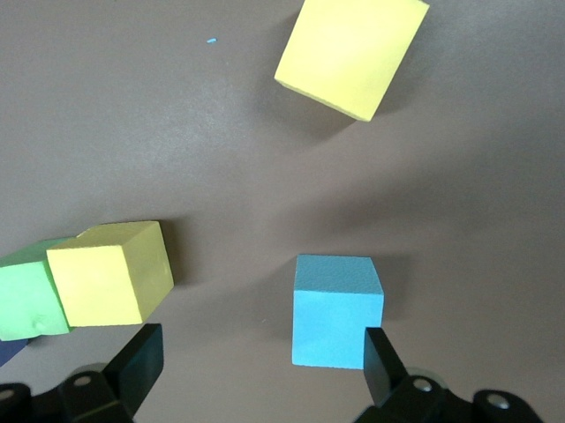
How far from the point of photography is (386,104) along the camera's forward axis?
244 mm

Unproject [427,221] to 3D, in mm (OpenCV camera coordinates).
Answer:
(111, 5, 266)

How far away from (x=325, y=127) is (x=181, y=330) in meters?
0.224

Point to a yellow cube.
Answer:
(110,274)

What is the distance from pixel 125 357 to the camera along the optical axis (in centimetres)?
12.0

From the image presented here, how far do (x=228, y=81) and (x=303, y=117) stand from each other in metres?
0.061

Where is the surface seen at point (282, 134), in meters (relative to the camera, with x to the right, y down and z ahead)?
(-0.002, -0.061, 0.257)

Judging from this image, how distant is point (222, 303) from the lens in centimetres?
30.6

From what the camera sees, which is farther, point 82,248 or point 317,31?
point 82,248

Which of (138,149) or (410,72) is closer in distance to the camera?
(410,72)

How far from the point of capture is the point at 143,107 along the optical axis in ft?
0.856

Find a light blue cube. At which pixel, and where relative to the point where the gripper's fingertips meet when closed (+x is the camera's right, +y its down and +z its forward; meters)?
(335,308), offset (0.044, 0.001, 0.066)

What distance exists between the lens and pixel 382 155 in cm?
25.4

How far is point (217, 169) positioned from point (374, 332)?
7.02 inches

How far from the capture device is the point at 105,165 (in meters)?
0.278

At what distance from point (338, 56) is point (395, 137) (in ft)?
0.290

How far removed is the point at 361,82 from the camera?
0.187m

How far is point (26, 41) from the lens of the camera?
255 mm

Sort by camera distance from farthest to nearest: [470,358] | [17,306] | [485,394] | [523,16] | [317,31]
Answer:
[470,358], [17,306], [523,16], [317,31], [485,394]
